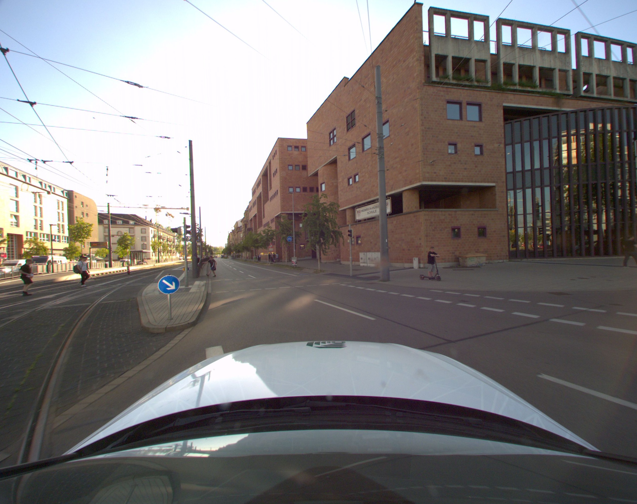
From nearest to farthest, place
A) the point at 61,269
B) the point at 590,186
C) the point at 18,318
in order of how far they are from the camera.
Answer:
the point at 18,318 < the point at 590,186 < the point at 61,269

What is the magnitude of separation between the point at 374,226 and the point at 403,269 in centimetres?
569

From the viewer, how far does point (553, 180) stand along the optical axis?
1910 cm

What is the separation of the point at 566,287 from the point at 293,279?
13.6 metres

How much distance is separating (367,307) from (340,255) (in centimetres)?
2194

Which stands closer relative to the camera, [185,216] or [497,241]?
[185,216]

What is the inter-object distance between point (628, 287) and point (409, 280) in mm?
7800

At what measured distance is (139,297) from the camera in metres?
10.0

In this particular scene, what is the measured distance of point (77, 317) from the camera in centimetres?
696

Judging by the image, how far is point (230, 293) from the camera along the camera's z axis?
34.6ft

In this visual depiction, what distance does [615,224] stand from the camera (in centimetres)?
1849

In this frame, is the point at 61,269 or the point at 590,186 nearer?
the point at 590,186

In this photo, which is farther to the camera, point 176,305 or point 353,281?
point 353,281

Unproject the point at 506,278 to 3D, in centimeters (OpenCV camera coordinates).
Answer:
(909, 138, 1180)

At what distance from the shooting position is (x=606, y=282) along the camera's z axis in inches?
380

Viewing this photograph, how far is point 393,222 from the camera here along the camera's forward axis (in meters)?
20.9

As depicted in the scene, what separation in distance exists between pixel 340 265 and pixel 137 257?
143ft

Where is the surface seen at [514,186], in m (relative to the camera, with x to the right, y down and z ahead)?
(16.03, -5.30, 19.97)

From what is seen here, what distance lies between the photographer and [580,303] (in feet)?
22.0

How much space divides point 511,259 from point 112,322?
25.5 metres

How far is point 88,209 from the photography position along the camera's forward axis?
69021mm

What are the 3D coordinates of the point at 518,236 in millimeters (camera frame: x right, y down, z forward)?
(18157, -1325, 22073)

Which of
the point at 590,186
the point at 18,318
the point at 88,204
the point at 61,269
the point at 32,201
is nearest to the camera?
the point at 18,318
